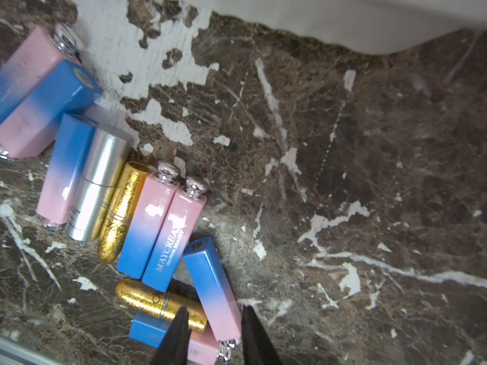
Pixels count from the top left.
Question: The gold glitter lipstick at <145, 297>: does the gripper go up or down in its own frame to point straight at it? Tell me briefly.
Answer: It's down in the gripper's frame.

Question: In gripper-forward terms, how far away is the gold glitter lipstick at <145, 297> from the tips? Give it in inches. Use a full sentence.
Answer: Along where the gripper points, the separation between its tips and the gold glitter lipstick at <145, 297> is 1.6 in.

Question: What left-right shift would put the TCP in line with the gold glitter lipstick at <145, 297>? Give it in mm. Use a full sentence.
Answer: Compared with the fingertips, the gold glitter lipstick at <145, 297> sits off to the side by 53 mm left.

